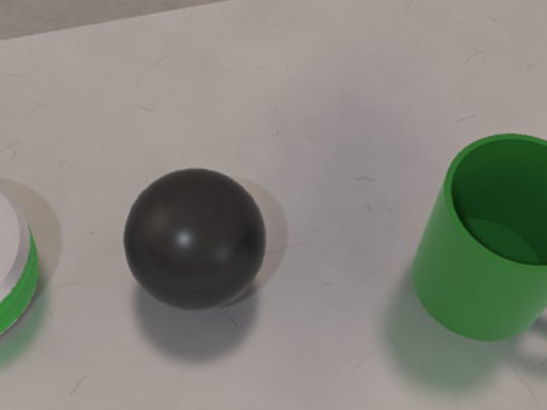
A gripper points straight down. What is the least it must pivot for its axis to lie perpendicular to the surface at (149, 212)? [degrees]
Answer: 37 deg
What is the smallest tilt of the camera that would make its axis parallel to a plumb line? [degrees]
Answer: 32 deg
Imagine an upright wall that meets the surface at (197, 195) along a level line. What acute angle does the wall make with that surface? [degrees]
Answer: 82 deg
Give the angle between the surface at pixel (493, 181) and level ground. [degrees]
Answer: 89 deg
